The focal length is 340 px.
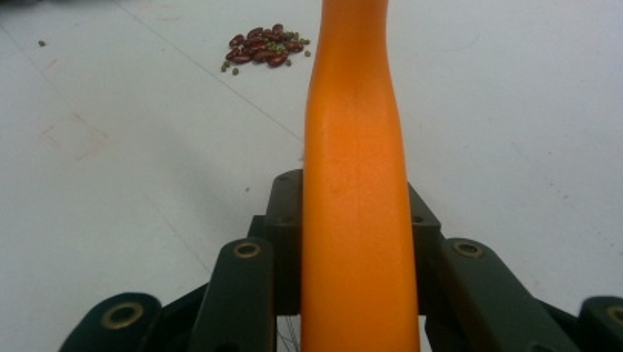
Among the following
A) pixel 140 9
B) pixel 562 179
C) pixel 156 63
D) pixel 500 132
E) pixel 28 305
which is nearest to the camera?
pixel 28 305

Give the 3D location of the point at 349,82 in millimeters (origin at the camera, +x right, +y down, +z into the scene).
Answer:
(10, -25, 88)

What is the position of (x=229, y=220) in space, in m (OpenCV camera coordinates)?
(-0.045, 0.025, 0.183)

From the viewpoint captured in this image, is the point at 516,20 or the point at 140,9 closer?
the point at 516,20

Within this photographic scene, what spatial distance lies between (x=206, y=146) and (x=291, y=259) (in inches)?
6.01

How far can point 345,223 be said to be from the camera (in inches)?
2.85

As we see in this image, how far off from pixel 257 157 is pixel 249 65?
9.1 centimetres

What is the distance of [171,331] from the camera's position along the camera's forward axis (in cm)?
6.2

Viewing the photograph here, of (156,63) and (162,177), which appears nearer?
(162,177)

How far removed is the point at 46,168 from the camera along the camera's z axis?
0.680 ft

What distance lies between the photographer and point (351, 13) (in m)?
0.091

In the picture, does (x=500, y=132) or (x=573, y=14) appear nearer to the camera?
(x=500, y=132)

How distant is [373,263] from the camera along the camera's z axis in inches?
2.70

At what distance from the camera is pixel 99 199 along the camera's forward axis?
0.633ft

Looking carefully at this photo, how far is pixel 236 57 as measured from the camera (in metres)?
0.260

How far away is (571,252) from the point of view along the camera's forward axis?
16.8 cm

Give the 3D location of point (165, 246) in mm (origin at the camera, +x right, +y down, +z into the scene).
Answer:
(-77, 37, 175)

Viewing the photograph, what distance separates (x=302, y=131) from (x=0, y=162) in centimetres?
19.5

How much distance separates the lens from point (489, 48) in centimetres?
26.2

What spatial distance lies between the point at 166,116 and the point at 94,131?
0.049 meters

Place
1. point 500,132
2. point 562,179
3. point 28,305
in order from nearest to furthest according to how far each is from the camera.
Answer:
point 28,305 < point 562,179 < point 500,132

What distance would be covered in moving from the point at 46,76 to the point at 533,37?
0.386m

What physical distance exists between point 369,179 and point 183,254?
131mm
